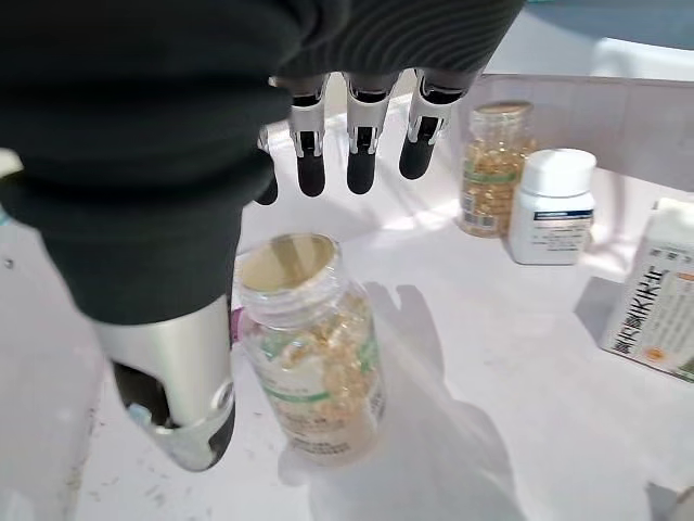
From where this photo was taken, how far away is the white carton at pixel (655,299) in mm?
142

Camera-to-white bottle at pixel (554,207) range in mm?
207

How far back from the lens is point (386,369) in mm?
189

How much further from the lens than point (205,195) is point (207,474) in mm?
112

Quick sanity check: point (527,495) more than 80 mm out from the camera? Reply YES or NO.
YES

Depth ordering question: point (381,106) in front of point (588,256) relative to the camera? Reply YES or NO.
YES

